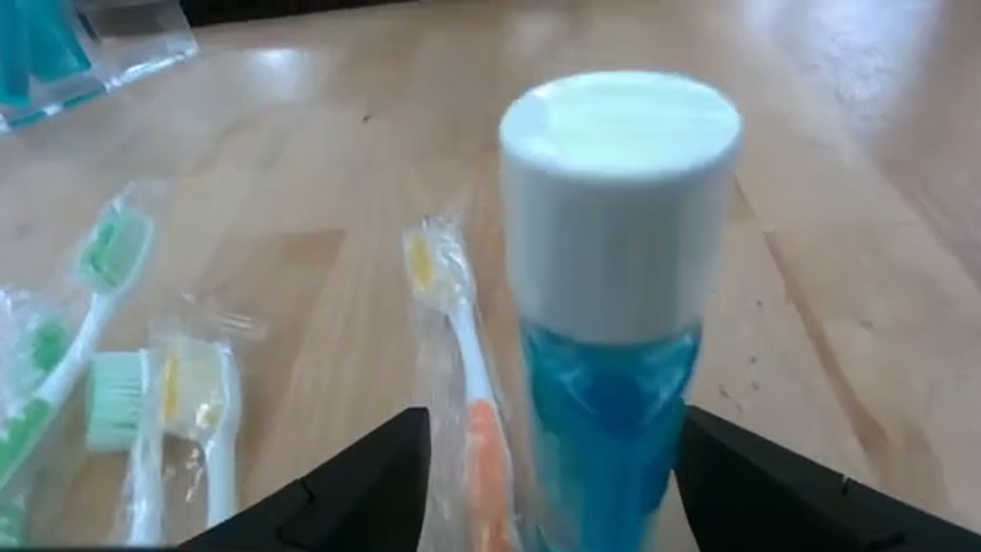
How far does the teal tube seen at [605, 446] sit from the gripper fingertips?
about 4 centimeters
